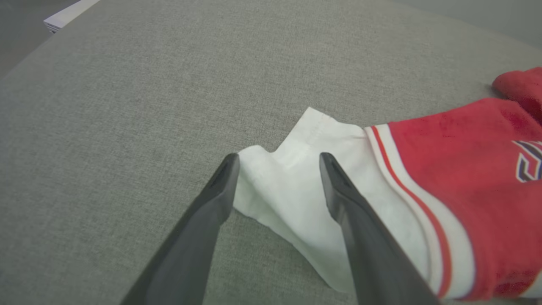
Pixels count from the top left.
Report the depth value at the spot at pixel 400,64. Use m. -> 0.202m.
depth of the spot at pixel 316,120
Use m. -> 0.155m.
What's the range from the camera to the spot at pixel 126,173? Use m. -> 0.134m.
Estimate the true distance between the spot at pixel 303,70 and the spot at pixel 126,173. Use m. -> 0.160m.
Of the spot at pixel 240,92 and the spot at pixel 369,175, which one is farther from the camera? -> The spot at pixel 240,92.
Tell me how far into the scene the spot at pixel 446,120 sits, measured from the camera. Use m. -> 0.156m.
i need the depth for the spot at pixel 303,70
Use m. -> 0.187m.
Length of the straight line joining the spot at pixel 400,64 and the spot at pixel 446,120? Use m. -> 0.077m.
